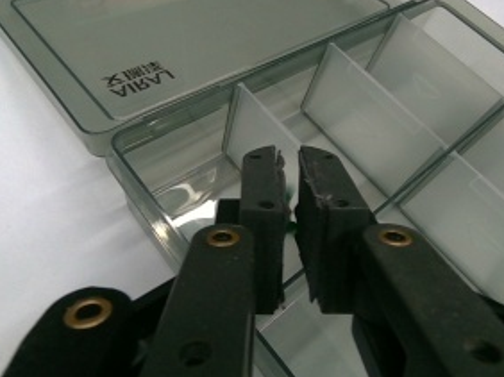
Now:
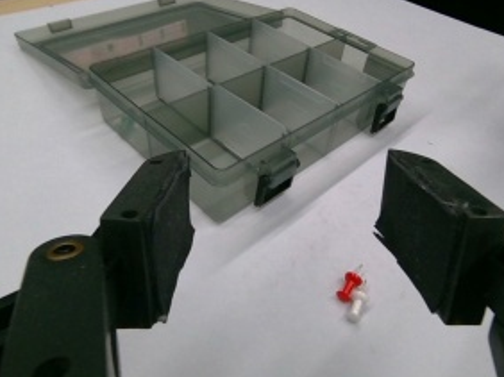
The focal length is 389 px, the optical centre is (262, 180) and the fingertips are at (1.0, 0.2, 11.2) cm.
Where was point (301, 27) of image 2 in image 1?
[459, 30]
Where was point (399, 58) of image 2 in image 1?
out of view
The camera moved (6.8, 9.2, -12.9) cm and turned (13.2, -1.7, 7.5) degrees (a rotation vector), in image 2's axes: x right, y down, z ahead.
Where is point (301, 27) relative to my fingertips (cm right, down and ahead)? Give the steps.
In image 1: (459, 30)
Lens distortion: small
Without the rotation = (459, 30) rotated by (-13.2, 1.7, -7.5) degrees = (446, 101)
Shift in x = 446 - 301 = 145 px
Pixels from centre = 446 - 262 = 184 px
Depth = (focal length × move right - pixels from centre × move ahead) / shift = (389 × 6.8 - 184 × (-12.9)) / 145 = (2645.2 - (-2373.6)) / 145 = 5018.8 / 145 = 34.6 cm
Right of the camera = (x - centre x) × depth / focal length = (301 - 262) × 34.6 / 389 = 3.5 cm
Down from the camera = (y - centre y) × depth / focal length = (27 - 180) × 34.6 / 389 = -13.6 cm
From the fingertips = (right, down, depth) - fingertips = (3.5, -13.6, 34.6) - (1.0, 0.2, 11.2) = (2.5, -13.8, 23.4) cm
Between the fingers? no
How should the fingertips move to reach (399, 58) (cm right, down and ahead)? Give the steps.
In image 1: out of view, so can't triangulate
Estimated depth ≈ 29.9 cm
Right of the camera = (x - centre x) × depth / focal length = (399 - 262) × 29.9 / 389 = 10.5 cm
Down from the camera = (y - centre y) × depth / focal length = (58 - 180) × 29.9 / 389 = -9.4 cm
From the fingertips = (right, down, depth) - fingertips = (10.5, -9.4, 29.9) - (1.0, 0.2, 11.2) = (9.5, -9.6, 18.7) cm
Between the fingers? no
